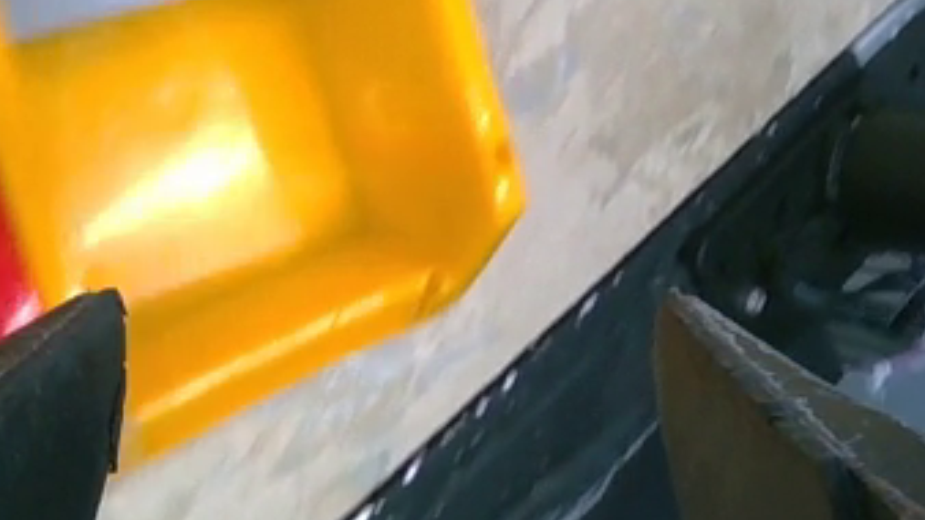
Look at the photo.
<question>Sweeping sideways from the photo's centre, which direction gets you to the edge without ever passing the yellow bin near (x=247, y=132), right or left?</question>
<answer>right</answer>
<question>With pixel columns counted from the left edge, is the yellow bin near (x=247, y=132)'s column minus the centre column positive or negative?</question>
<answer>negative</answer>
